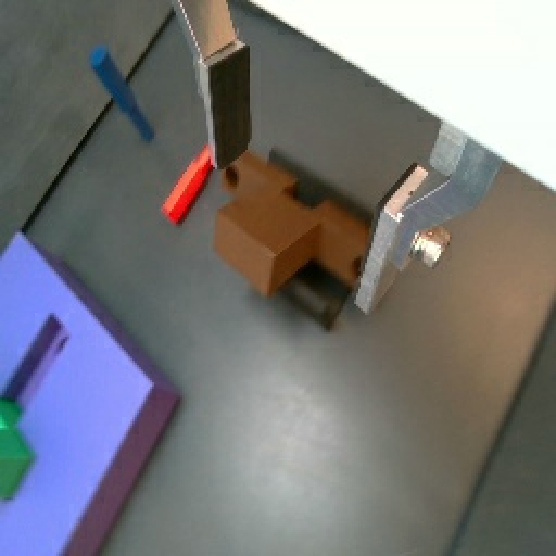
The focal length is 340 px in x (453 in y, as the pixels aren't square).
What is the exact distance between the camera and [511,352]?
277 mm

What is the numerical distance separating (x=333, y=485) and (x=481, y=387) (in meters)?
0.135

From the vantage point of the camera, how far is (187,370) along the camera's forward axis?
340 millimetres

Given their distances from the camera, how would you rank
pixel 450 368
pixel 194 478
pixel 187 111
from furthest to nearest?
pixel 187 111 → pixel 194 478 → pixel 450 368

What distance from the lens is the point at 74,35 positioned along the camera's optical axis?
448 millimetres

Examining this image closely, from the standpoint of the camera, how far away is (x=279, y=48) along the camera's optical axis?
434 mm

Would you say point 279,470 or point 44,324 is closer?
point 279,470

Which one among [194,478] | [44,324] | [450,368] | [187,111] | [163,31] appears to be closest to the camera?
[450,368]

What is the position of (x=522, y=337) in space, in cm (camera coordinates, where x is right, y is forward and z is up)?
(20.7, 27.8, -3.6)

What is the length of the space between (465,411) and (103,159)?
47.0cm

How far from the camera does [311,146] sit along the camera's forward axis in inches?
14.99

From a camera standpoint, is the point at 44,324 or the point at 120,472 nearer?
the point at 120,472

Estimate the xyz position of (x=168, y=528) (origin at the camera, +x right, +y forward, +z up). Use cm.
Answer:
(-9.2, 30.2, -16.7)

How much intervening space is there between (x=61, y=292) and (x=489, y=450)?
396mm

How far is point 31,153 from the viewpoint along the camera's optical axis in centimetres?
44.0

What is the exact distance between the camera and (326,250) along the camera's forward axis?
30.2 centimetres

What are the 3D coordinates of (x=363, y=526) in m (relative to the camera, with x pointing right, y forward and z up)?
(0.073, 0.267, -0.146)

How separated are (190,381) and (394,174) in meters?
0.259

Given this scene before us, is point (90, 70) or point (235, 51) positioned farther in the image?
point (90, 70)

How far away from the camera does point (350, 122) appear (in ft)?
1.238

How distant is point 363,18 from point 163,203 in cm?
37.0

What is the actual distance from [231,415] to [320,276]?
0.425 feet

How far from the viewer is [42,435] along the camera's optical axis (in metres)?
0.297
